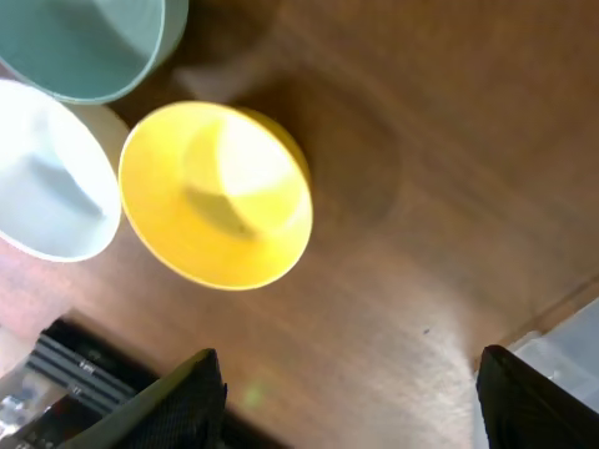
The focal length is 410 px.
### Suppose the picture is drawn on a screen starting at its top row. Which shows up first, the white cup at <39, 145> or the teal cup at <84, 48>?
the teal cup

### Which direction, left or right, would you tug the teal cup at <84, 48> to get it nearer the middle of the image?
right

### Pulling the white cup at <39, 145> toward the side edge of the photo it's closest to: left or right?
left

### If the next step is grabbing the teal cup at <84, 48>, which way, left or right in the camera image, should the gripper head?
left

